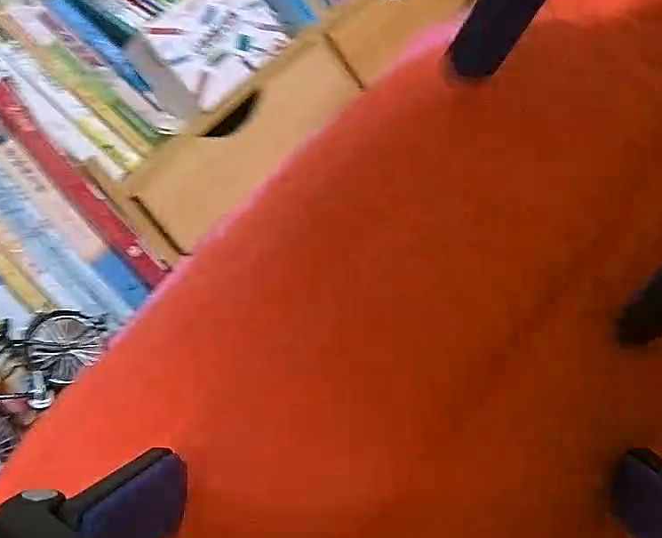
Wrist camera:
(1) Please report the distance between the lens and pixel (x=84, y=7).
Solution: ~0.555 m
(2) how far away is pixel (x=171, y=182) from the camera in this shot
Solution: ~0.532 m
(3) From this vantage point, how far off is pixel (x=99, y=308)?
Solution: ~0.542 m
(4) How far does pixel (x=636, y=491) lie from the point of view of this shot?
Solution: ~0.111 m
